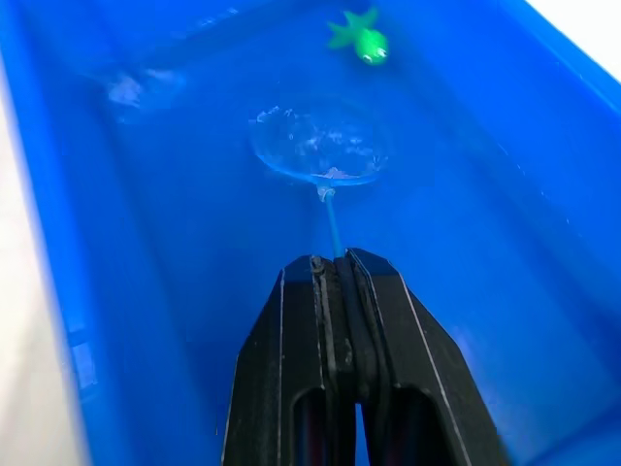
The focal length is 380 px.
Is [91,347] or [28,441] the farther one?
[28,441]

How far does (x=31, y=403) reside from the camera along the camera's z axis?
14.0cm

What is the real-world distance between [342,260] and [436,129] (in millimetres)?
121

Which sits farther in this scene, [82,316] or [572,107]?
[572,107]

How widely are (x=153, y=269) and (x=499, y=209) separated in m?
0.145

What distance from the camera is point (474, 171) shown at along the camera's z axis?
168mm

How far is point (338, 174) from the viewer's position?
0.168m

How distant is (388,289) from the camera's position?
0.227 feet

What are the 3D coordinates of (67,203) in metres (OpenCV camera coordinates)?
(-0.071, -0.008, 0.110)

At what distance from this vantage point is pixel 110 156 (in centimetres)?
17.5

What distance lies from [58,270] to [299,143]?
113mm

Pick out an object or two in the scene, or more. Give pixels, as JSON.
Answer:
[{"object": "round light-blue hoop", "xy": [320, 146]}]

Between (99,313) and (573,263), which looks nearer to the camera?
(99,313)

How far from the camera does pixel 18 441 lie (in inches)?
5.27

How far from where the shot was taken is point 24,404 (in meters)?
0.140

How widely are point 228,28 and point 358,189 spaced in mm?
119

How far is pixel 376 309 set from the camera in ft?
0.213

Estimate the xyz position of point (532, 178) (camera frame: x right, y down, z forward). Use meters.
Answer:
(0.093, -0.022, 0.157)
